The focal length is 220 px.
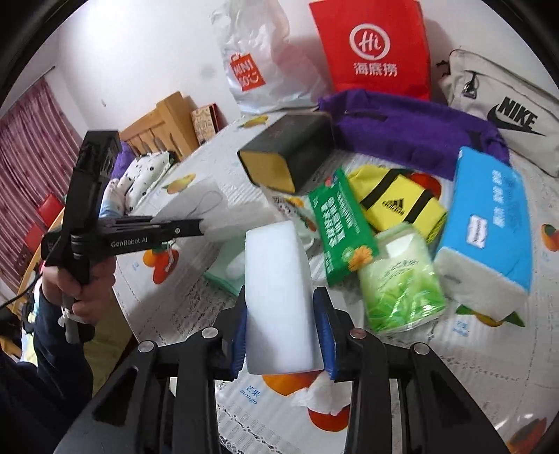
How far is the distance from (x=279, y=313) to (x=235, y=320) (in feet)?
0.065

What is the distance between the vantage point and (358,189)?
0.207 meters

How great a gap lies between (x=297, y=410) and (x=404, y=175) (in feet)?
0.897

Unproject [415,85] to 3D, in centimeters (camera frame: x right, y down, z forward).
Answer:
(26.4, -30.6, 29.0)

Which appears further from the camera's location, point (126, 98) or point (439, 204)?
point (126, 98)

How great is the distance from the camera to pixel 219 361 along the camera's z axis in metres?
0.063

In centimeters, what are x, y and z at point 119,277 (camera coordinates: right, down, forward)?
(-26.2, 6.3, 26.5)

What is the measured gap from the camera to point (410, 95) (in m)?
0.314

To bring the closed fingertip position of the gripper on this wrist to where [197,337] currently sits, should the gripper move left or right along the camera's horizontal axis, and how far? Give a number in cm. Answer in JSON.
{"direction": "left", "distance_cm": 3.3}

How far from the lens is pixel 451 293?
13.0 cm

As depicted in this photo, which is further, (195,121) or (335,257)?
(195,121)

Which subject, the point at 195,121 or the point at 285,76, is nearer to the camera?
the point at 285,76

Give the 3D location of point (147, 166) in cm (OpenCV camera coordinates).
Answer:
(-84.9, -44.2, 109.3)

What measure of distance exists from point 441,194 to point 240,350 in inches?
10.05

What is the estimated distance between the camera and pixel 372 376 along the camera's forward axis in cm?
5.1

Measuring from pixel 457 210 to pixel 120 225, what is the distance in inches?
11.21

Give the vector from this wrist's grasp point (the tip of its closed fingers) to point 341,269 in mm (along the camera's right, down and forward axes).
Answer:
(44, -11, 36)

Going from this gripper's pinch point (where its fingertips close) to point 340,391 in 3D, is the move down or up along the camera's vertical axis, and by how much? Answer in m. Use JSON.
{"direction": "down", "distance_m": 0.062}

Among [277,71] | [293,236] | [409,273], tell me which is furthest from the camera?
[277,71]

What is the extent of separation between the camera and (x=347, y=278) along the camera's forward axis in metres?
0.175

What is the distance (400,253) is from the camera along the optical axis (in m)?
0.140

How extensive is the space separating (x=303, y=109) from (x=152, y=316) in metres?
0.511

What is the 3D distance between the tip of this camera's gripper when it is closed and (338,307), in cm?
5.7

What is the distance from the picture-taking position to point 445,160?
0.195m

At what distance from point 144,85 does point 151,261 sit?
1225 mm

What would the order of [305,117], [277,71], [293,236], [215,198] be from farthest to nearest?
[277,71], [305,117], [215,198], [293,236]

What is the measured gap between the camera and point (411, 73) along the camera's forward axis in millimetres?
273
